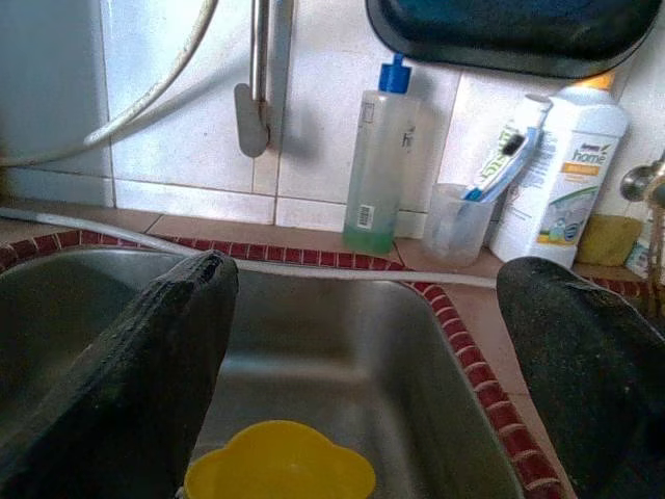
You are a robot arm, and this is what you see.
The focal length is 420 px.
the toothbrush cup near 456,222 z distance from camera (inches)	18.0
farther object (pixel 347,33 | pixel 643,440)	pixel 347,33
pixel 82,37 z distance from camera (inches)	17.1
pixel 627,214 depth estimate (inches)	21.4
pixel 345,443 range from camera (inches)	16.9
